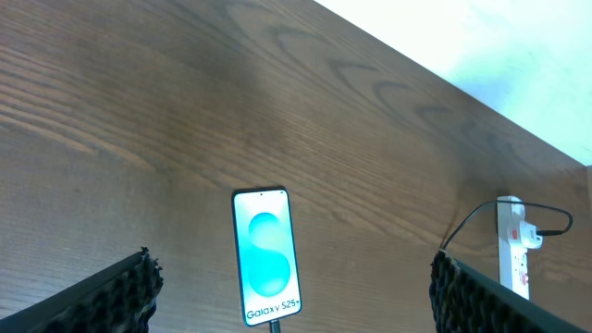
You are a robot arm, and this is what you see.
- Compute the lateral displacement of the phone from the center of the fingertips.
- 1.7 inches left
- depth from camera for the phone
- 14.7 inches
